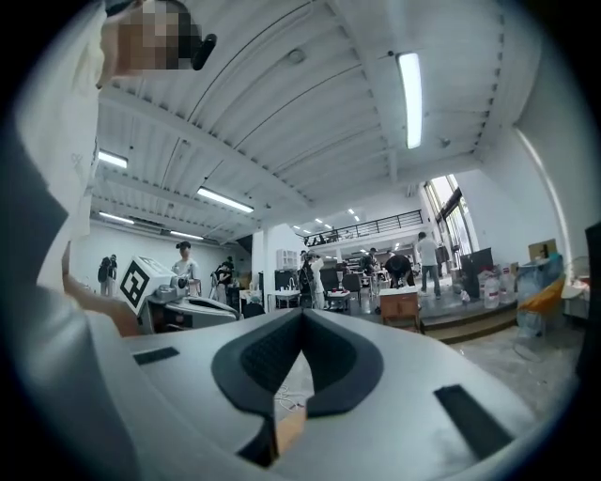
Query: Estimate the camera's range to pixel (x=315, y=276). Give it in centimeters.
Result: Its depth is about 248.1 cm.
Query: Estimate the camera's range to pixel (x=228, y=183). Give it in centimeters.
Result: Its depth is about 259.2 cm.
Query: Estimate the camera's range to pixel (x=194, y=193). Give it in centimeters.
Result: Its depth is about 275.4 cm.
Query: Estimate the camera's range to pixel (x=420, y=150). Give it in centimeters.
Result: Its depth is about 183.2 cm.
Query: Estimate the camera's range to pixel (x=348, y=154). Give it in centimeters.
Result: Its depth is about 209.3 cm.
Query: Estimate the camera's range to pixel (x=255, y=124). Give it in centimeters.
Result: Its depth is about 148.7 cm.
